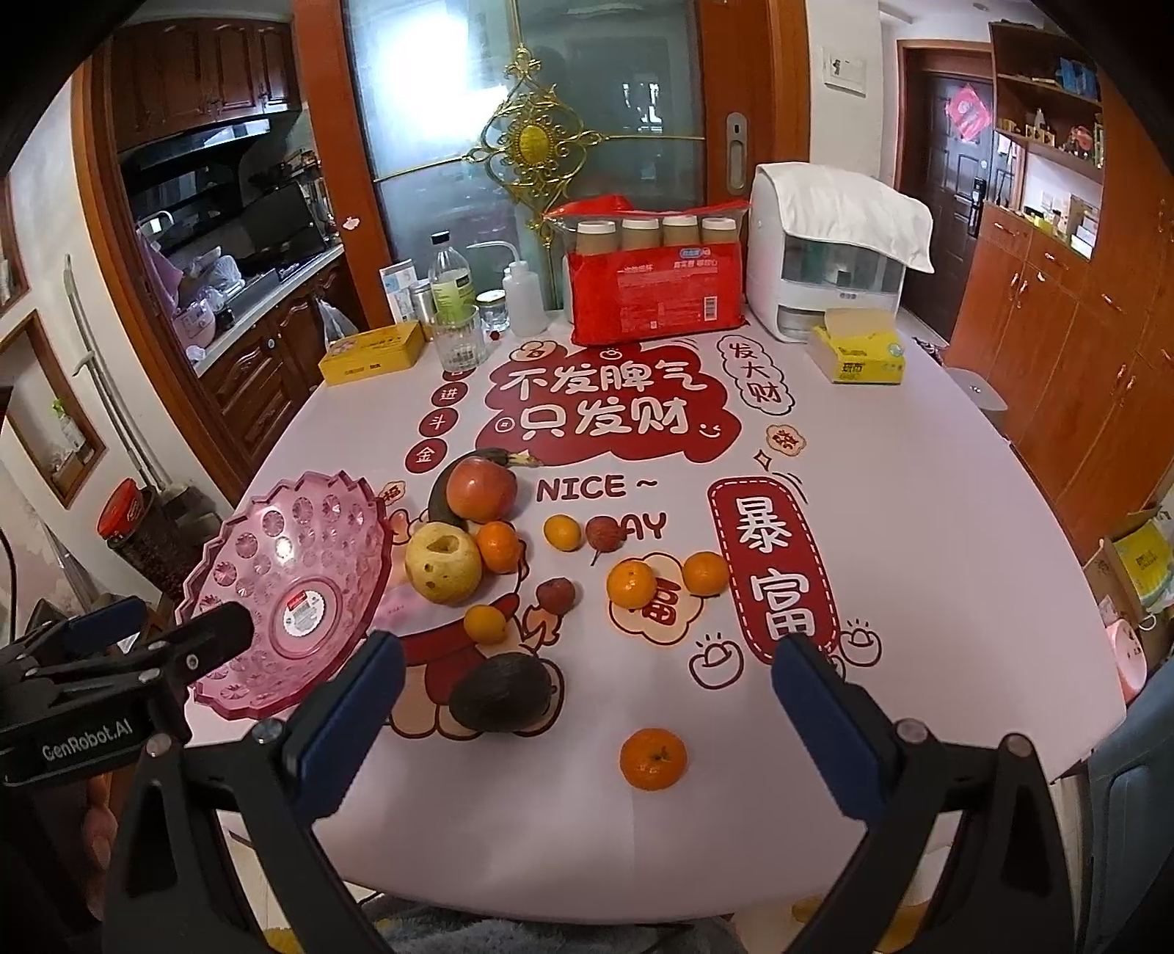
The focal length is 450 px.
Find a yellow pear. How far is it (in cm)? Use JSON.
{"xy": [442, 562], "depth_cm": 35.1}
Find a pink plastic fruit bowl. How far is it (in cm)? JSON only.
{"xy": [294, 595], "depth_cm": 39.8}
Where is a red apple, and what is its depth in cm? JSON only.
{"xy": [483, 489], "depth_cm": 41.1}
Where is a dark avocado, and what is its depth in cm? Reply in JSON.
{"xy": [501, 692], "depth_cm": 28.5}
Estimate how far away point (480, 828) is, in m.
0.255
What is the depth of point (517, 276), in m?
0.656
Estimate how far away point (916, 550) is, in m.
0.374
